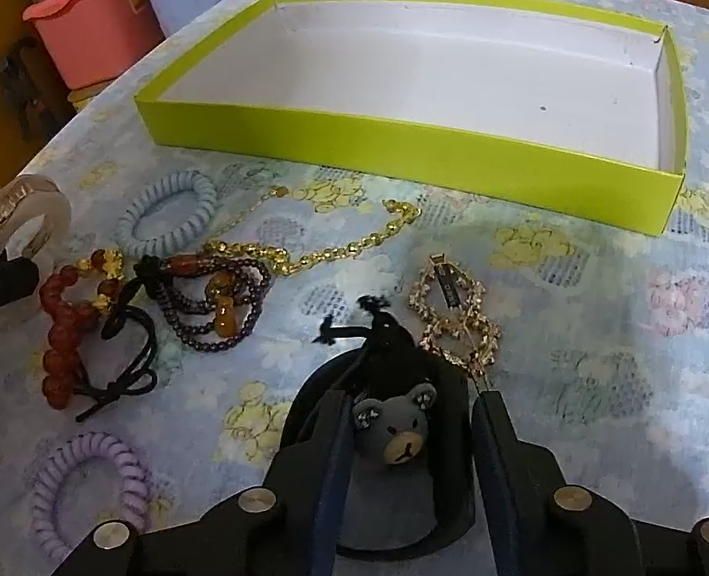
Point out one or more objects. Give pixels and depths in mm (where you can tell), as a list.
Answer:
- black bear hair band [393,435]
- purple coil tie [91,491]
- gold clip [453,308]: 165 mm
- empty lime-green box [413,141]: 188 mm
- dark bead bracelet [215,300]
- gold chain [334,253]

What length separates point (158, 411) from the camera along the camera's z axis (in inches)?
6.41

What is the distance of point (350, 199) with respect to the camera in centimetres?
20.9

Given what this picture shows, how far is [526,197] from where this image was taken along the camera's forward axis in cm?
18.5

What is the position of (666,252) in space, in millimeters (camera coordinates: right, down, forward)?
(121, -14, 163)

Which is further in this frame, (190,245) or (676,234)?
(190,245)

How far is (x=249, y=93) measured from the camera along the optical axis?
0.934 feet

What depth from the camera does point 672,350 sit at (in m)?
0.14

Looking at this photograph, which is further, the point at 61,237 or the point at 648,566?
the point at 61,237

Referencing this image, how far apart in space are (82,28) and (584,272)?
0.92 metres

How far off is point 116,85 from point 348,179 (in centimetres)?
27.0

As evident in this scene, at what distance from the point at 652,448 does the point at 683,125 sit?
13.1cm

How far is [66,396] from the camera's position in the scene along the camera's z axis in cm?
16.3

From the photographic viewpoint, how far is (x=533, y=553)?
65mm

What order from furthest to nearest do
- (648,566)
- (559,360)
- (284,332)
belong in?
(284,332), (559,360), (648,566)

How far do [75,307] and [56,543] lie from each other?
0.09m

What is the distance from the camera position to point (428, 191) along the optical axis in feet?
0.67

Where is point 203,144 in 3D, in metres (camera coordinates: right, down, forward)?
(-0.084, -0.078, 0.252)
